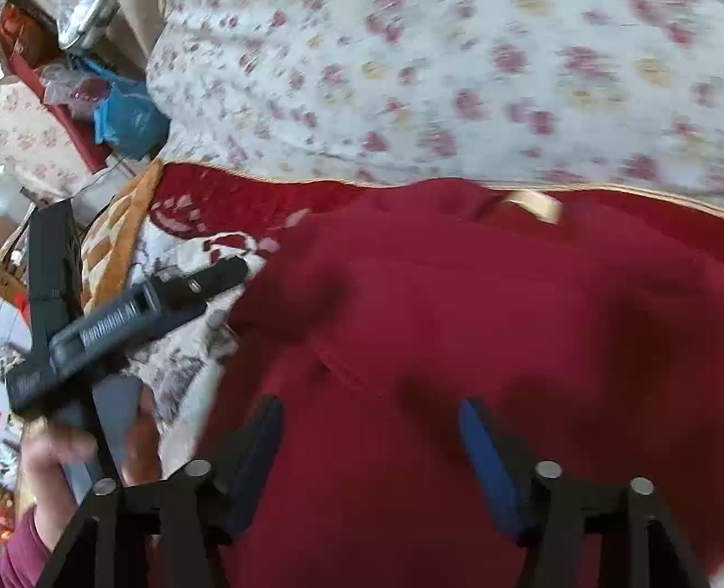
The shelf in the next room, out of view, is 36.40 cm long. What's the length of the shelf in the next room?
36.40 cm
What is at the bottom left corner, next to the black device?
It's a person's hand, with a bit of sleeve showing at the wrist.
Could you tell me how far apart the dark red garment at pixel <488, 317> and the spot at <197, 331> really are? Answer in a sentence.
The dark red garment at pixel <488, 317> and the spot at <197, 331> sit about 30.6 cm from each other.
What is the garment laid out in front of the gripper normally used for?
It's worn on the body as clothing.
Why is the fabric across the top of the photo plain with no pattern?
It isn't plain, it has a floral print on a pale background.
